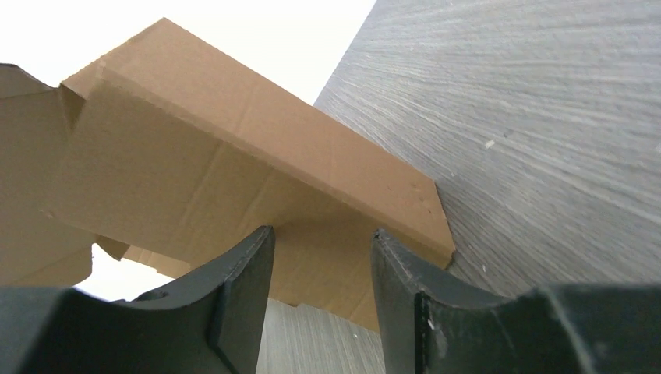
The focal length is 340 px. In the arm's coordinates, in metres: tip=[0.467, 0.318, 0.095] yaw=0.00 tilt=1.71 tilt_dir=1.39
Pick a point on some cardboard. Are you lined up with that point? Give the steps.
Cardboard: pixel (203, 157)
Spot straight below the gripper: (319, 231)
Gap right in the picture ≈ 0.002 m
Gap up in the picture ≈ 0.002 m
Picture right, in the arm's axes = (cos(yaw), sin(yaw)) = (cos(0.00), sin(0.00)) = (1.000, 0.000)
Picture up, in the arm's axes = (-sin(yaw), cos(yaw)) = (0.000, 1.000)
Move = gap right * picture right + gap up * picture up = 0.002 * (1.000, 0.000) + 0.002 * (0.000, 1.000) = (0.002, 0.002) m
New position = tip + move = (0.467, 0.318) + (0.002, 0.002) = (0.469, 0.320) m
Length of the move = sqrt(0.002^2 + 0.002^2) = 0.003 m
Lined up (within 0.02 m)? 0.003 < 0.02, so yes
